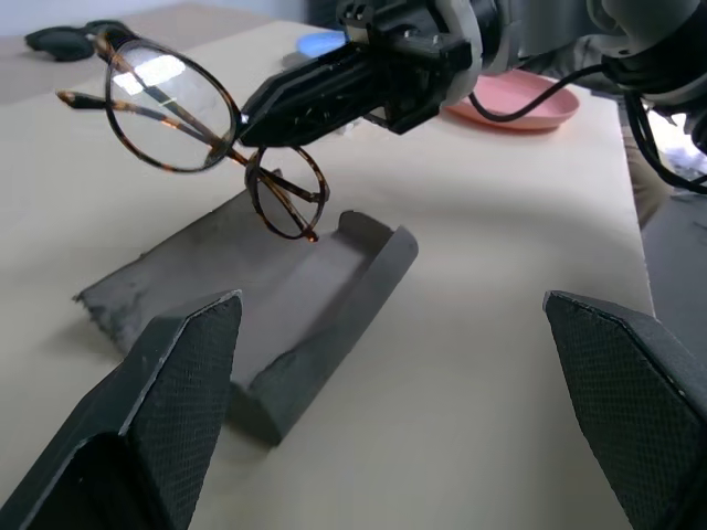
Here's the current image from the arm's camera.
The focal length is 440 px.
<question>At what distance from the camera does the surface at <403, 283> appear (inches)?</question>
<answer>~10.9 inches</answer>
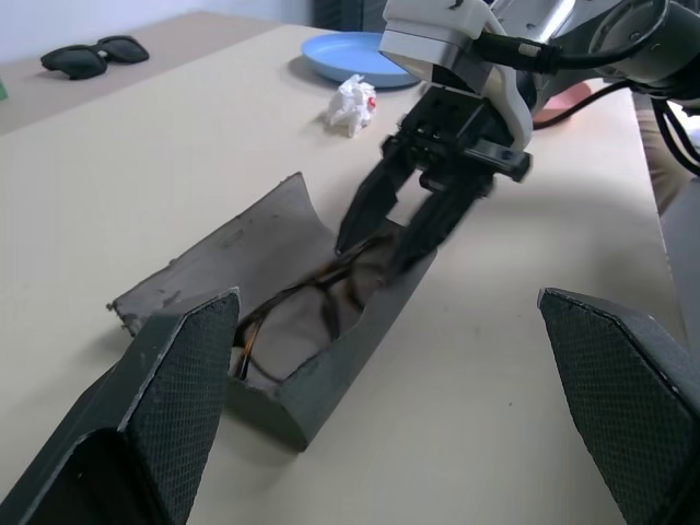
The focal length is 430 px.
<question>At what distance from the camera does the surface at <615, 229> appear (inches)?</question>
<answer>~13.4 inches</answer>
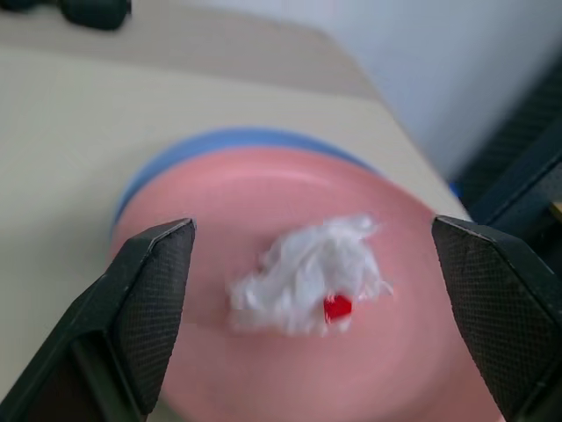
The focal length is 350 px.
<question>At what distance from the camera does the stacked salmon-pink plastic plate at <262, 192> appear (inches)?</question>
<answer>~9.2 inches</answer>
